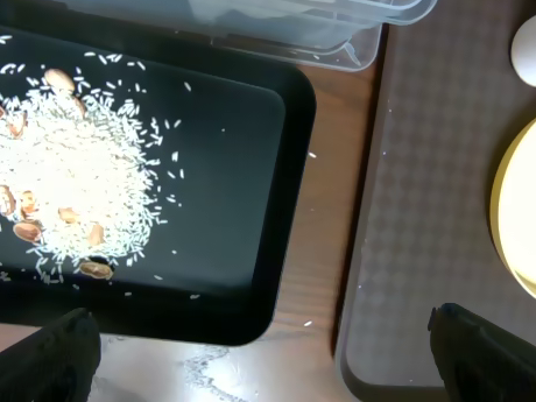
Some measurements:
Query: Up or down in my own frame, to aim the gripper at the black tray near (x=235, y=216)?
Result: down
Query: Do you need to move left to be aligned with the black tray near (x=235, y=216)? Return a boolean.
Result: true
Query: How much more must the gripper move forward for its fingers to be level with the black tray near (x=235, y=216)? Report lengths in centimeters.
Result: 17.4 cm
